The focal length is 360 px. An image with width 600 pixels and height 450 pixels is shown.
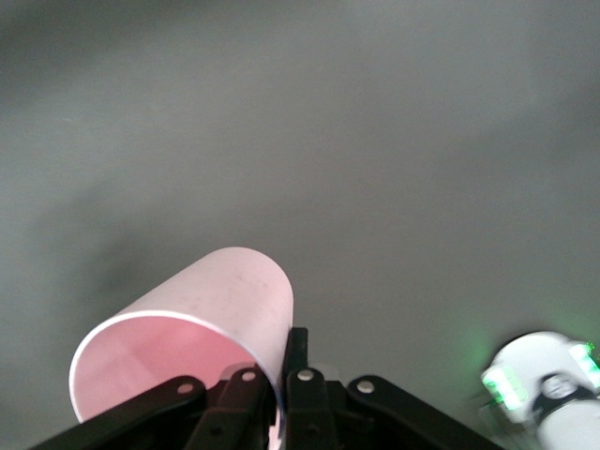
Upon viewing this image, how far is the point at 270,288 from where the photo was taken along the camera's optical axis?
151 millimetres

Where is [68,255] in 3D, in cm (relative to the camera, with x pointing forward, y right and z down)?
(62.7, -40.7, 5.1)

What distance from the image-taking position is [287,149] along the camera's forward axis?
54.8cm

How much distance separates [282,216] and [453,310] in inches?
13.82

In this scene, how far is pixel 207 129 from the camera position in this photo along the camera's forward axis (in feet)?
1.772

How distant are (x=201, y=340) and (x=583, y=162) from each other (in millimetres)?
618

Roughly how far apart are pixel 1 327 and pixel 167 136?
522 mm

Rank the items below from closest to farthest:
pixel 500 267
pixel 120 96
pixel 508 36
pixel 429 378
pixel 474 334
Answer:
pixel 508 36 < pixel 120 96 < pixel 500 267 < pixel 474 334 < pixel 429 378

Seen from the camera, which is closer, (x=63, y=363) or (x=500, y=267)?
(x=500, y=267)

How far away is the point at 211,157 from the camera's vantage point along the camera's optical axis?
556mm

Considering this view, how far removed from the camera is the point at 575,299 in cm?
63.3

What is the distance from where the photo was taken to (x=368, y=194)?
571 millimetres

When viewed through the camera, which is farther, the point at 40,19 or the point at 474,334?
the point at 474,334

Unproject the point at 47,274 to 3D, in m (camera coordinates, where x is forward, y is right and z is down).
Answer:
(0.644, -0.458, 0.086)

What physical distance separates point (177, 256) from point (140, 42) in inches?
12.97

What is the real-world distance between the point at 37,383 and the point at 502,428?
3.132 ft

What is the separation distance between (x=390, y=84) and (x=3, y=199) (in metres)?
0.643

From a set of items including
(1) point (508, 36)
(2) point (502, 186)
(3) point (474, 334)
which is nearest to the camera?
(1) point (508, 36)

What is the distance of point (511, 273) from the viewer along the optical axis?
2.025 feet

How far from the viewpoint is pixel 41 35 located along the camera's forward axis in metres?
0.497

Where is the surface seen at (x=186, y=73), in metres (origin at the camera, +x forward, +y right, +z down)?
(0.511, -0.165, -0.217)

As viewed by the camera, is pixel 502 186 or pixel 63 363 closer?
pixel 502 186

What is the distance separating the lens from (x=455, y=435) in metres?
0.090
